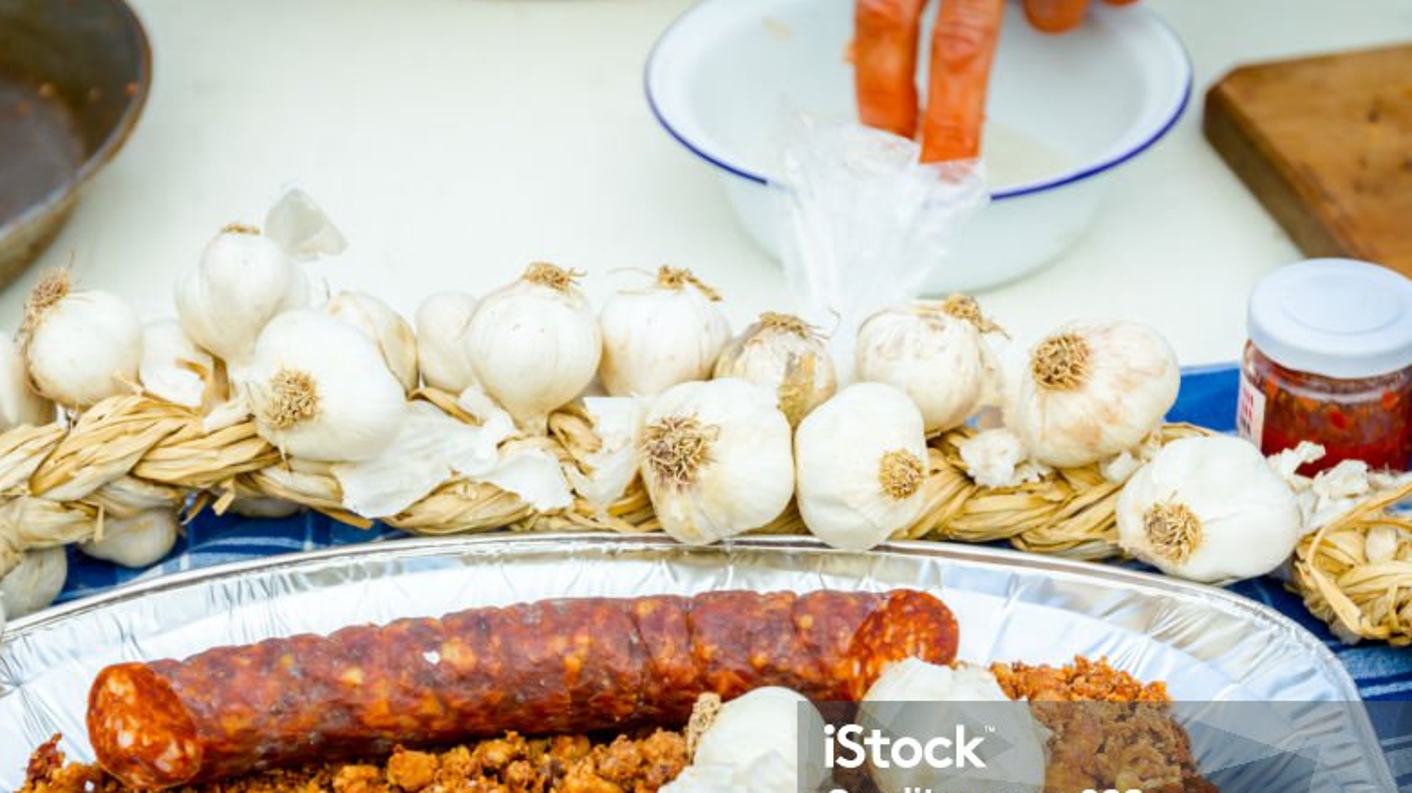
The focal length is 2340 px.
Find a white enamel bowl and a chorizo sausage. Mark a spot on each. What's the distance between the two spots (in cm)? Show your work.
White enamel bowl: at (1026, 132), depth ≈ 89.6 cm
Chorizo sausage: at (496, 672), depth ≈ 64.3 cm
Difference across the image ≈ 27.2 cm
Depth difference = 89.6 - 64.3 = 25.3 cm
Total distance = sqrt(difference across the image^2 + depth difference^2) = sqrt(27.2^2 + 25.3^2) = 37.1 cm
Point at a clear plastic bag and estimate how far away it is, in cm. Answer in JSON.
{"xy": [865, 223], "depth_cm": 77.0}
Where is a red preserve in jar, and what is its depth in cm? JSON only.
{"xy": [1335, 362], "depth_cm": 68.7}
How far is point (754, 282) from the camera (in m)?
0.888
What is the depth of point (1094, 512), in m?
0.698
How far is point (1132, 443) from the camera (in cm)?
69.2
